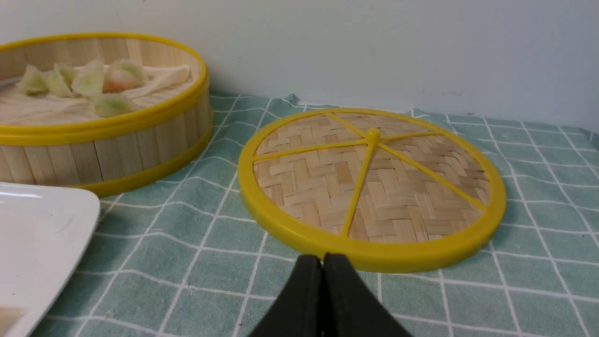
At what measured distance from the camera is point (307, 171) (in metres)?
0.389

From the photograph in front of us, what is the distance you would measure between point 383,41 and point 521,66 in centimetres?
16.8

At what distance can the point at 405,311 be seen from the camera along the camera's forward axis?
0.974ft

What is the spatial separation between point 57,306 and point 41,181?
129 mm

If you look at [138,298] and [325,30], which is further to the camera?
[325,30]

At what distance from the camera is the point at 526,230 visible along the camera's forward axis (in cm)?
37.1

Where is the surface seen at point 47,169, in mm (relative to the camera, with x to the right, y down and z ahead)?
(-217, -6, 356)

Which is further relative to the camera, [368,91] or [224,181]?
[368,91]

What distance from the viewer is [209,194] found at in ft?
1.289

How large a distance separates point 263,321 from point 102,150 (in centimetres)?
33.2

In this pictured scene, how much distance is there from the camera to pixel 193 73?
50.7 cm

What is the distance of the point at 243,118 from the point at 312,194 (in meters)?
0.195

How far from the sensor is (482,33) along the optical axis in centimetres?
49.9

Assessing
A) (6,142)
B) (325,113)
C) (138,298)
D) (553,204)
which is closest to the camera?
(138,298)

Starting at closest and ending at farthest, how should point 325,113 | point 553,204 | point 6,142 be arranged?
point 6,142
point 553,204
point 325,113

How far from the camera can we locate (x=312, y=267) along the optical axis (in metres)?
0.104

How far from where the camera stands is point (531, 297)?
309 millimetres

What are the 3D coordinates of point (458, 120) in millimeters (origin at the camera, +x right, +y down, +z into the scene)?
(192, -71, 545)

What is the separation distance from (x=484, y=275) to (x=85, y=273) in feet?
0.971

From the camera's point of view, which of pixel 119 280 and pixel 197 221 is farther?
pixel 197 221

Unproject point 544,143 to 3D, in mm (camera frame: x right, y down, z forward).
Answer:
(278, -38, 503)

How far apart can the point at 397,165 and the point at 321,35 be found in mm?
222

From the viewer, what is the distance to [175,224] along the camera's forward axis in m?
0.355
